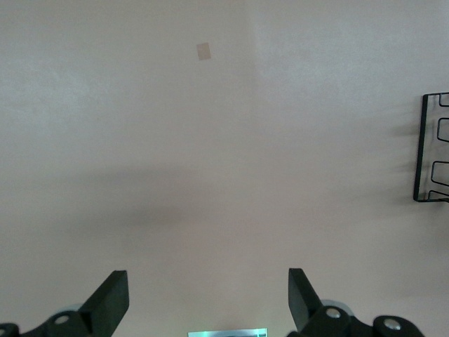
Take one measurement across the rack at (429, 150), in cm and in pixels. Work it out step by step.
Real size ≈ 22.9 cm
Opposite edges: (431, 93), (431, 201)
Apparent size = 201 − 93 = 108 px
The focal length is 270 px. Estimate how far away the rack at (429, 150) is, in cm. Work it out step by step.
Depth = focal length × real size ÷ apparent size = 270 × 22.9 ÷ 108 = 57.2 cm
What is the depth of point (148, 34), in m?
0.52
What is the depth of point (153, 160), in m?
0.57
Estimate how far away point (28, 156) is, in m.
0.57
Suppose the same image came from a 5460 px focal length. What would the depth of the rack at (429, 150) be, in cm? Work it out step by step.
Depth = focal length × real size ÷ apparent size = 5460 × 22.9 ÷ 108 = 1157.7 cm
